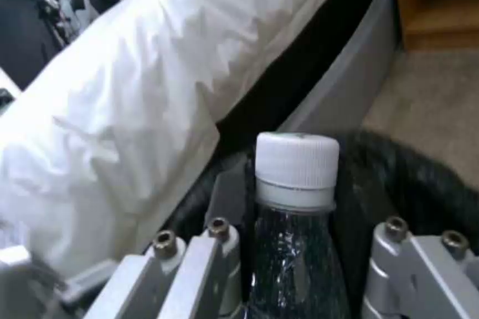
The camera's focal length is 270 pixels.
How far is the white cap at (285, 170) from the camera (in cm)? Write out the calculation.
True span ~ 3.5 cm
Edges: (254, 168), (337, 175)
Apparent span = sqrt((337 - 254)**2 + (175 - 168)**2) = 83 px
Distance = focal length * true span / apparent span = 270 * 3.5 / 83 = 11.4 cm
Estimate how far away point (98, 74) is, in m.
0.453
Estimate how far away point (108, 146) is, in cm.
45.6
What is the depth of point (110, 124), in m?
0.455
